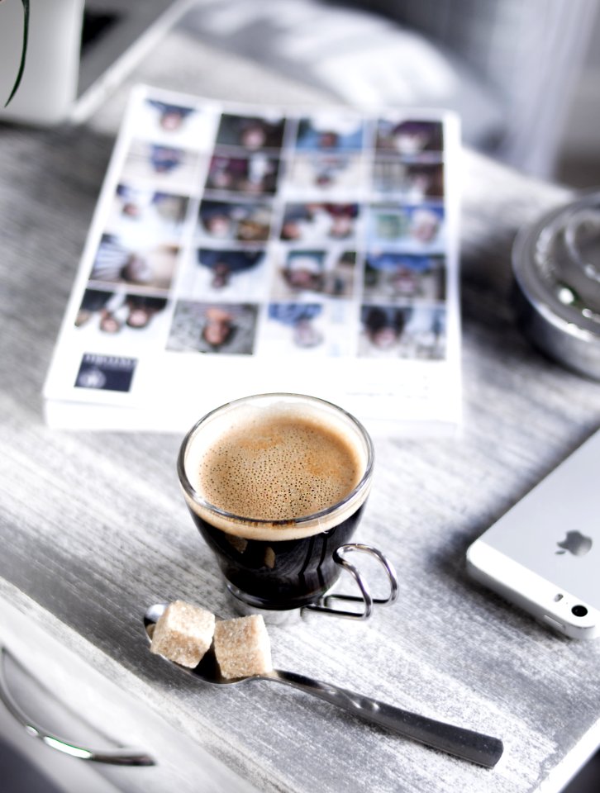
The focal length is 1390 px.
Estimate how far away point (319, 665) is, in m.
0.48
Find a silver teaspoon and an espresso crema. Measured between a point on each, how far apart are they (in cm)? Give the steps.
Silver teaspoon: pixel (359, 707), depth ≈ 46.6 cm
Espresso crema: pixel (276, 470), depth ≈ 48.2 cm
Gap in the image plane ≈ 8.4 cm
Depth gap = 48.2 - 46.6 = 1.6 cm
Total distance = √(gap in the image plane² + depth gap²) = √(8.4² + 1.6²) = 8.6 cm
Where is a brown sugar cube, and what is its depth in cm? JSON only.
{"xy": [183, 633], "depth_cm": 46.8}
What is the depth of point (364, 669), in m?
0.48
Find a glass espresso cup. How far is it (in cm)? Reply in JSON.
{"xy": [280, 500], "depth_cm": 47.3}
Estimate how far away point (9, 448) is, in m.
0.55
